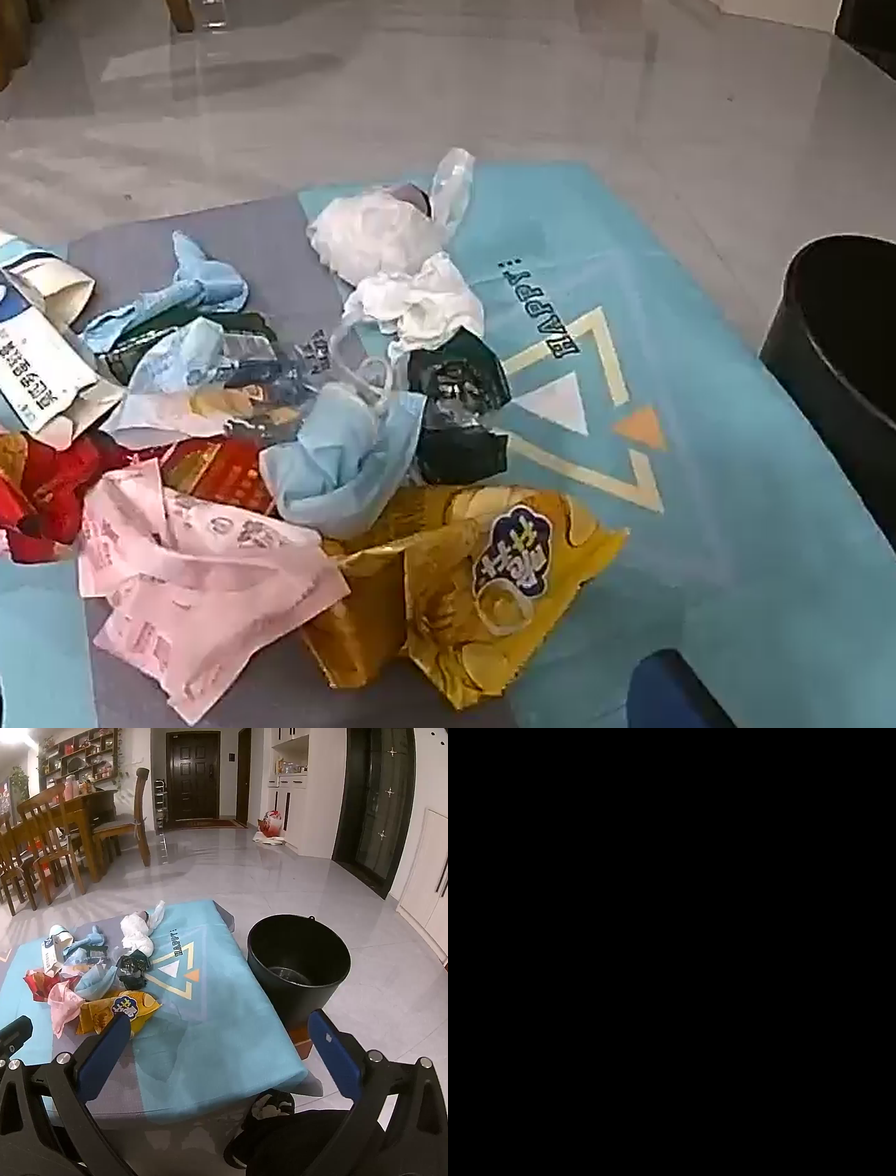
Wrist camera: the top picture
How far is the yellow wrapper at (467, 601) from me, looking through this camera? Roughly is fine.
around 298 millimeters
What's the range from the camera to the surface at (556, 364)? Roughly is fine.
around 480 millimeters
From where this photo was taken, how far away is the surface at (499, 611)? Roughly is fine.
around 300 millimeters
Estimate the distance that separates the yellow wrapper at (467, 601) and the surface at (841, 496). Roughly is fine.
around 272 millimeters
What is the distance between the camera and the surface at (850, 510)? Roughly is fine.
around 420 millimeters
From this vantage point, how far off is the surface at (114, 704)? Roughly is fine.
around 303 millimeters
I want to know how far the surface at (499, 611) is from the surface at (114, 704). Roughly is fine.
around 182 millimeters
